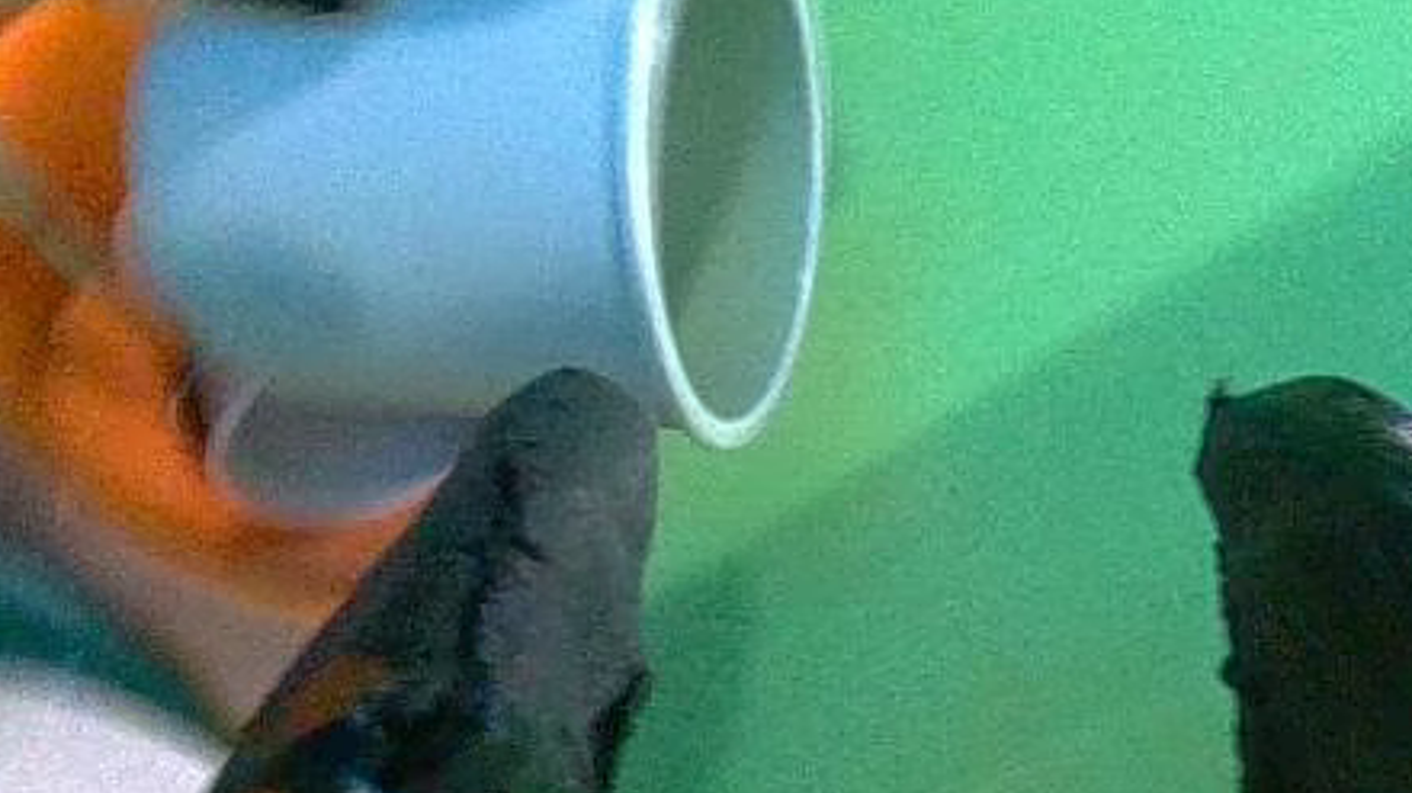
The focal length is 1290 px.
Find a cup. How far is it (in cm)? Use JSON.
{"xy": [499, 171], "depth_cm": 16.3}
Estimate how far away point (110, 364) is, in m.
0.337
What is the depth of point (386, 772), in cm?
6.1
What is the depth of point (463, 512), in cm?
7.7
